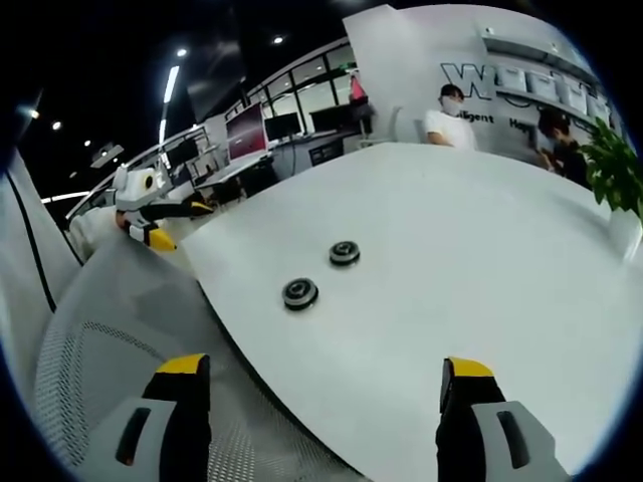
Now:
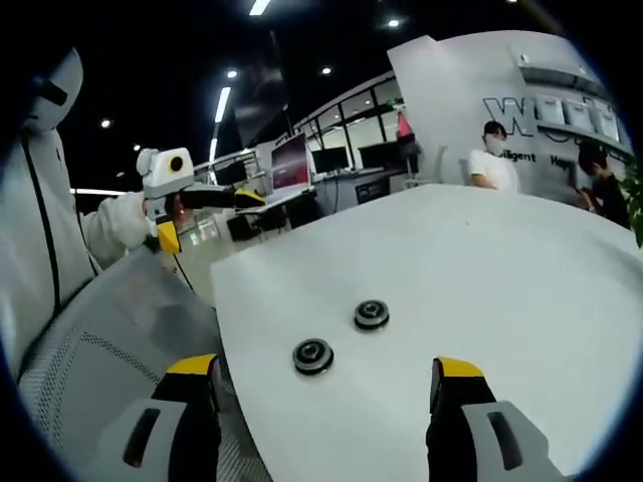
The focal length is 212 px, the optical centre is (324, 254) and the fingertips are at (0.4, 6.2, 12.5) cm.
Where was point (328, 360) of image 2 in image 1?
[314, 295]
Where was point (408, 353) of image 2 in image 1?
[383, 293]
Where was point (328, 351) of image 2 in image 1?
[313, 288]
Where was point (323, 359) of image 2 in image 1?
[309, 295]
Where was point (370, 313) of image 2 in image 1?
[343, 251]
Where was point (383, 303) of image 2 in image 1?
[353, 243]
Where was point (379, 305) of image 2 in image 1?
[350, 244]
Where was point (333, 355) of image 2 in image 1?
[317, 291]
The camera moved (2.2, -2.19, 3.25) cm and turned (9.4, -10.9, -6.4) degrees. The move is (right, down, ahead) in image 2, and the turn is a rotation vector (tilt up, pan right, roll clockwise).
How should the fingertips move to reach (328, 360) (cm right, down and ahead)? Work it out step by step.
Same point in image 1: (314, 295)
Lens distortion: too large to triangulate
Depth ≈ 19.7 cm
Right of the camera ≈ 0.4 cm
Down from the camera ≈ 10.8 cm
Offset = (right, down, depth) − fingertips = (0.4, 10.8, 19.7) − (0.4, 6.2, 12.5) = (0.0, 4.6, 7.2) cm
Between the fingers? no
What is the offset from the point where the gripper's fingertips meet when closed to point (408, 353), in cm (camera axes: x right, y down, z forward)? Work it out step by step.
Same point in image 1: (383, 293)
Lens distortion: too large to triangulate
Depth ≈ 19.4 cm
Right of the camera ≈ 8.9 cm
Down from the camera ≈ 10.5 cm
Offset = (right, down, depth) − fingertips = (8.9, 10.5, 19.4) − (0.4, 6.2, 12.5) = (8.5, 4.3, 6.9) cm
Between the fingers? no
